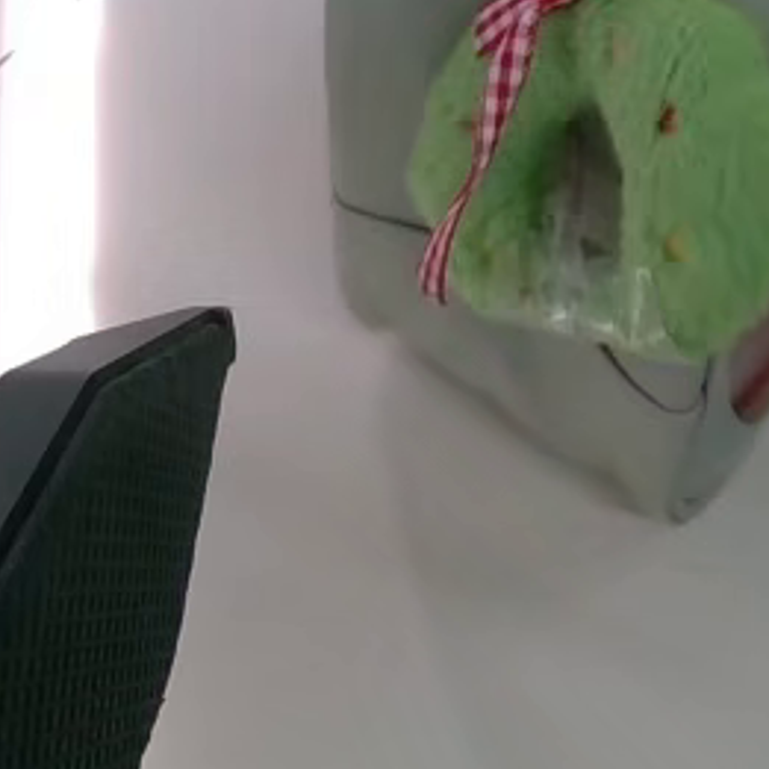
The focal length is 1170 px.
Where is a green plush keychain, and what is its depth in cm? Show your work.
Position in the image: (608, 39)
Opposite edges: (452, 58), (767, 58)
Apparent size = 767 - 452 = 315 px
Physical size ≈ 4.5 cm
Depth = focal length · physical size / apparent size = 1170 · 4.5 / 315 = 16.7 cm
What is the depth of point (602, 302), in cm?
17.0
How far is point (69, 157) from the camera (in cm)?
32.4
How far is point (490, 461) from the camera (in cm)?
27.2
